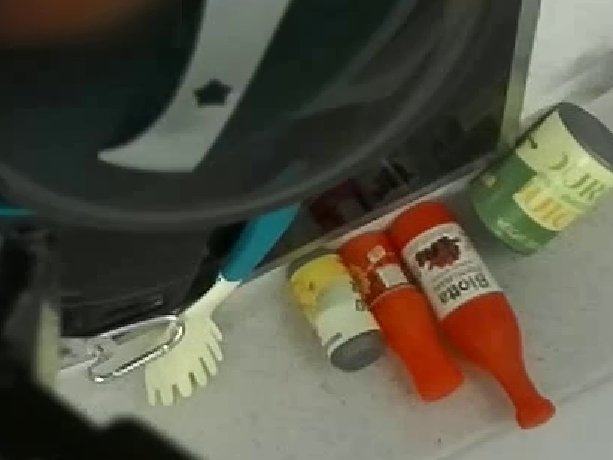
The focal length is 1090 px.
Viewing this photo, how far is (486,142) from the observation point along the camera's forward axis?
52.5cm

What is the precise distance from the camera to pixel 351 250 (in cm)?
55.5

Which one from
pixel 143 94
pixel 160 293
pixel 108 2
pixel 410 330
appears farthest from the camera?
pixel 410 330

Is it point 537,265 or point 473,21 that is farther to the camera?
point 537,265

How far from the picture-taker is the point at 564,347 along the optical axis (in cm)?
55.8

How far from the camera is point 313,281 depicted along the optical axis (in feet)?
1.783

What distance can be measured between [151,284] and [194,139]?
0.946 feet

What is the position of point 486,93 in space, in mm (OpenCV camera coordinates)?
(76, -59, 484)

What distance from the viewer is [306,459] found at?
548 millimetres

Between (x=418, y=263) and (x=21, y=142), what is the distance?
38.0 cm

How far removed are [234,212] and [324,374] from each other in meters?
0.330

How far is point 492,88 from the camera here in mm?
482

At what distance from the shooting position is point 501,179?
21.38 inches

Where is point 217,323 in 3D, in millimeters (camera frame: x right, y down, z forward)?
(-46, 47, 562)

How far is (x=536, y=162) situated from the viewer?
20.84 inches

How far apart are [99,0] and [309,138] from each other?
8.1cm

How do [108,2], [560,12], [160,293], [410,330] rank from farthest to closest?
[410,330]
[160,293]
[560,12]
[108,2]

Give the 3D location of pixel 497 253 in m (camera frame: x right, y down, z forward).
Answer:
(0.093, 0.010, 0.573)

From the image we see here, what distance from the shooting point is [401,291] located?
548 mm

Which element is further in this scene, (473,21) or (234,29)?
(473,21)

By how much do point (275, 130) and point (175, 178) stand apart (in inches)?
0.99

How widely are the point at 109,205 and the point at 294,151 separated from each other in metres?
0.044

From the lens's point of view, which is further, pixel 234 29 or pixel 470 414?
pixel 470 414
